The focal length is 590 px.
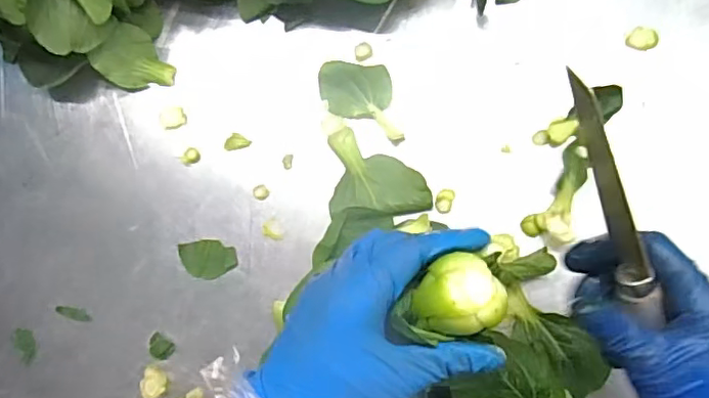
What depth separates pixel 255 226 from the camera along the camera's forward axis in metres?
0.462

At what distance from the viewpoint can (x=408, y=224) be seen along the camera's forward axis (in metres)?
0.437

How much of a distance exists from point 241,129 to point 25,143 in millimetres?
188

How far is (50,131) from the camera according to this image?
1.620 feet

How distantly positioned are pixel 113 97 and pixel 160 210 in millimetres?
103

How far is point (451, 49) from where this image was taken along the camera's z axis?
0.463m

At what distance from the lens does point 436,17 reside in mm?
463

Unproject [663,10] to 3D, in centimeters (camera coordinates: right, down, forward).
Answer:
(23.3, -14.2, 43.9)

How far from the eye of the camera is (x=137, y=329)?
46.5 centimetres

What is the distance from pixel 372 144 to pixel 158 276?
0.199 metres

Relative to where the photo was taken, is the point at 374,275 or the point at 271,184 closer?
the point at 374,275

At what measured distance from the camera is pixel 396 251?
0.892 ft

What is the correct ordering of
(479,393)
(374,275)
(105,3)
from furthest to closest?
(105,3)
(479,393)
(374,275)

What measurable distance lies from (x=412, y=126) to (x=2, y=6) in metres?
0.312

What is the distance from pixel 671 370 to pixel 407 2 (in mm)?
320

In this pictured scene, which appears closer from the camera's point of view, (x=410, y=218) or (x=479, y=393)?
(x=479, y=393)

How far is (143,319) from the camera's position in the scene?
46.5 centimetres

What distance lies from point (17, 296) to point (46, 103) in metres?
0.161

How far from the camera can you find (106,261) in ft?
1.566

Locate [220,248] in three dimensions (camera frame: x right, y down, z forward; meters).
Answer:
(-0.105, 0.038, 0.461)

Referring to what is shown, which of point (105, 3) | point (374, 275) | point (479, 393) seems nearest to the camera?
point (374, 275)

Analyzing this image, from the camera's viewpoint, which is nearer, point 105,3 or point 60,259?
point 105,3

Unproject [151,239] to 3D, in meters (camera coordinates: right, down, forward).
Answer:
(-0.162, 0.033, 0.472)
